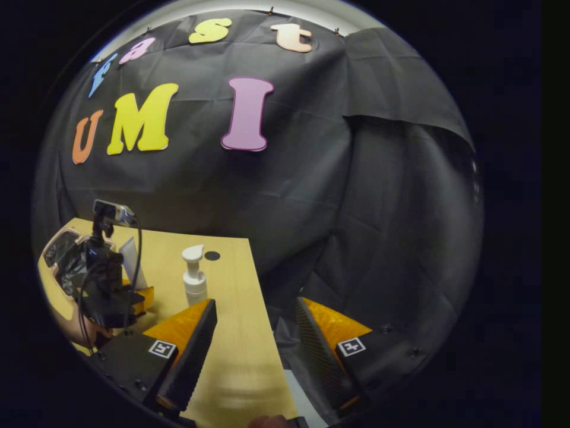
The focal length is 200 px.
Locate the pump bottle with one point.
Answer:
(193, 279)

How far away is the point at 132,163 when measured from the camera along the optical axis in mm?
581

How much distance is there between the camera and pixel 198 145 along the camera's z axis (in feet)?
2.089

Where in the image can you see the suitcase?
(63, 258)

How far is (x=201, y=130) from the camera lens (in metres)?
0.623

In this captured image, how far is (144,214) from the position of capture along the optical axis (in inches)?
26.00

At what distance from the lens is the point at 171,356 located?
0.160 feet

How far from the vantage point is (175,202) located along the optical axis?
68.6 cm

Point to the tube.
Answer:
(132, 267)
